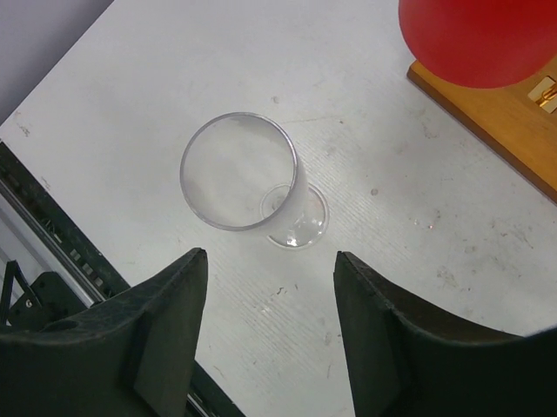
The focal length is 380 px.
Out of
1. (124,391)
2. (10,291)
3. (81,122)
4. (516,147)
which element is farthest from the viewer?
(81,122)

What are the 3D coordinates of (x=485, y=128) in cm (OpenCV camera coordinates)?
(18.4, -7.2, 33.5)

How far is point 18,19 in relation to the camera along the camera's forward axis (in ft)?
1.254

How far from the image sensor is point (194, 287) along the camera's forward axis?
12.5 cm

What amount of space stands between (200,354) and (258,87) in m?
0.276

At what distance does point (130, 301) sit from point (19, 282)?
388mm

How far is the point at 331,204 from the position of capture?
367mm

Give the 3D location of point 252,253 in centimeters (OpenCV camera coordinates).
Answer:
(-2.5, 4.4, 37.4)

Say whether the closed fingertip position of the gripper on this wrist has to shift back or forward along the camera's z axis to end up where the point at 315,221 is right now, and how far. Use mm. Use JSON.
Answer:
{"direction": "forward", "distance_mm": 218}

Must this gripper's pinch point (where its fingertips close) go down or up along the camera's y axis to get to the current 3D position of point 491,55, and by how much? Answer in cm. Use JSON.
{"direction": "up", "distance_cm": 8.2}

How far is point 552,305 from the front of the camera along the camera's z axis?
328mm

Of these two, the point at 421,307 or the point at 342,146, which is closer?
the point at 421,307

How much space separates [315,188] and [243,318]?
14.5cm

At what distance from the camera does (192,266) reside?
122mm

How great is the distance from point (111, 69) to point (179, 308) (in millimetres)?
397

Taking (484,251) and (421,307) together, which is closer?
(421,307)

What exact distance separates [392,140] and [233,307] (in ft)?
0.734

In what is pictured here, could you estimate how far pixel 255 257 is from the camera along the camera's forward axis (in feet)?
1.223

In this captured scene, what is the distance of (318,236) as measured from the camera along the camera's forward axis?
36.5cm

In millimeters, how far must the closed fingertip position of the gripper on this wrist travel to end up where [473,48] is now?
120

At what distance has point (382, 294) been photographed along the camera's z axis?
0.095 metres

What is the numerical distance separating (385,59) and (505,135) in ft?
0.433

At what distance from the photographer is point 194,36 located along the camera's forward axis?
40.8cm

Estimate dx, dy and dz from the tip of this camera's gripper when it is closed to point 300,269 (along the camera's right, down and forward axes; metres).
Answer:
(0.025, 0.041, 0.216)

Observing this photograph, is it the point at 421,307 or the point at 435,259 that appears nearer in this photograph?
the point at 421,307

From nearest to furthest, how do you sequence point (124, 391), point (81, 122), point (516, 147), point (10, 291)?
1. point (124, 391)
2. point (516, 147)
3. point (10, 291)
4. point (81, 122)

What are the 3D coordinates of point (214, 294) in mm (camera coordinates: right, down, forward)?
(-64, 85, 375)
